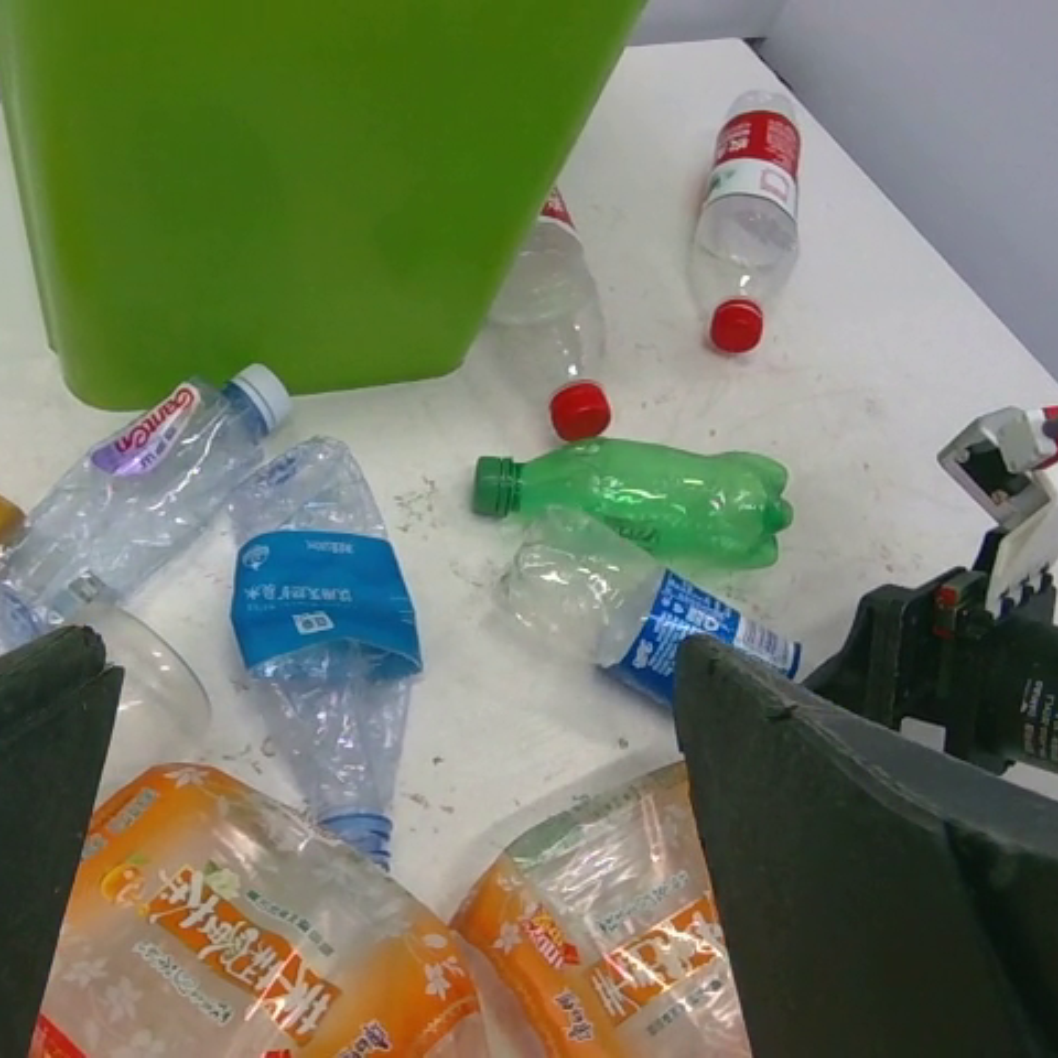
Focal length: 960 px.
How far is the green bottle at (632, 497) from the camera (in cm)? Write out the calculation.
True size ≈ 16.0 cm
Endpoints: (474, 480), (792, 515)
Size in pixels = √((792 - 474)² + (515 - 480)²) = 320 px
Depth = focal length · true size / size in pixels = 960 · 16.0 / 320 = 48.0 cm
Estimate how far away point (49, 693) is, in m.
0.124
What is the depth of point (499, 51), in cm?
36.2
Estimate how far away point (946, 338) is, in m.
0.691
